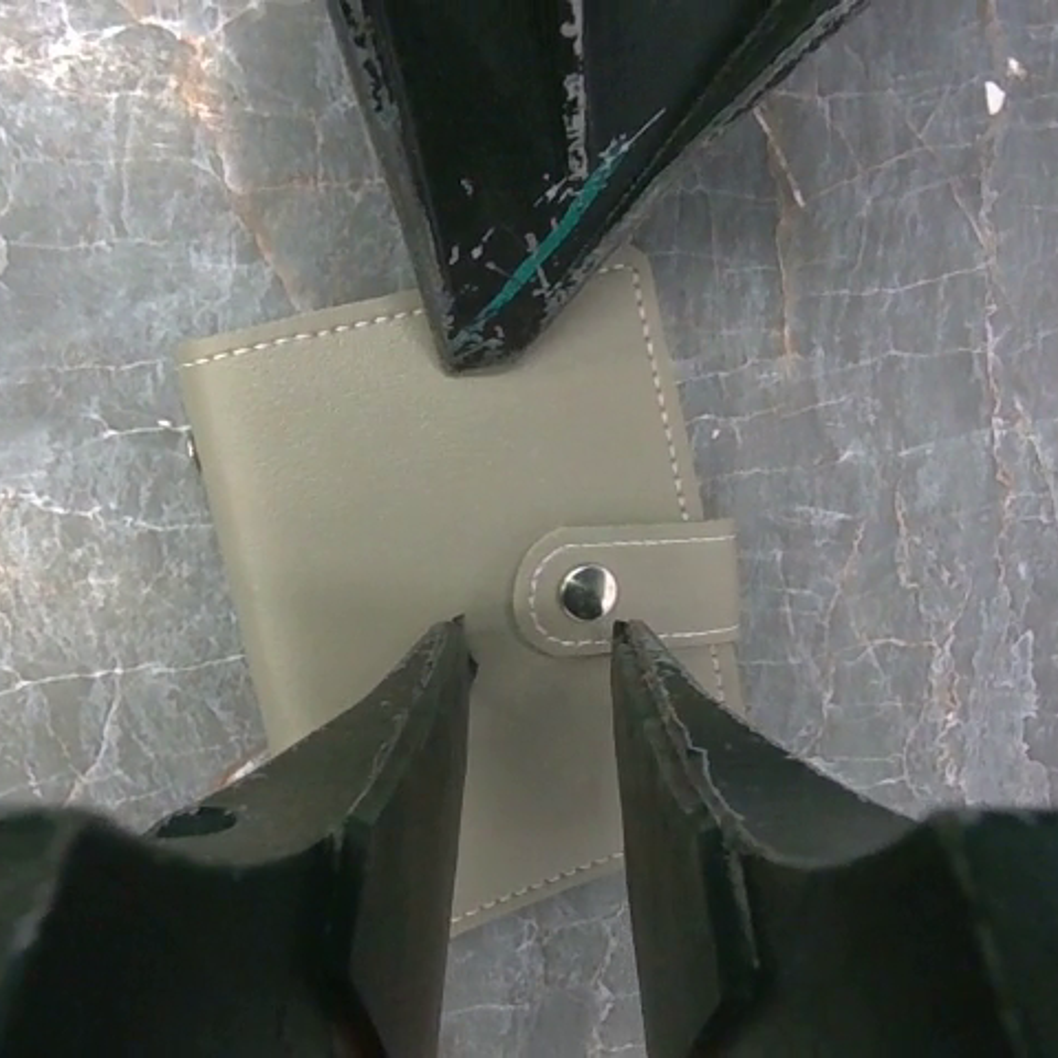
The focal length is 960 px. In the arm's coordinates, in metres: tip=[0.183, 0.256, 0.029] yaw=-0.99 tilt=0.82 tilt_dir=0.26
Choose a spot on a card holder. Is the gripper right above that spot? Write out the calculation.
Card holder: at (426, 497)
Spot straight below the gripper: (519, 626)
Offset right in the image ≈ -0.015 m
Offset up in the image ≈ 0.022 m
Image right, in the arm's axes = (cos(yaw), sin(yaw)) = (cos(-0.99), sin(-0.99)) = (0.549, -0.836)
Image up, in the arm's axes = (-sin(yaw), cos(yaw)) = (0.836, 0.549)
Move = offset right × image right + offset up × image up = -0.015 × (0.549, -0.836) + 0.022 × (0.836, 0.549) = (0.010, 0.025) m
New position = tip + move = (0.183, 0.256) + (0.010, 0.025) = (0.193, 0.281) m
Length of the move = √(0.010² + 0.025²) = 0.027 m
Lined up (within 0.02 m)? 0.027 ≥ 0.02, so no
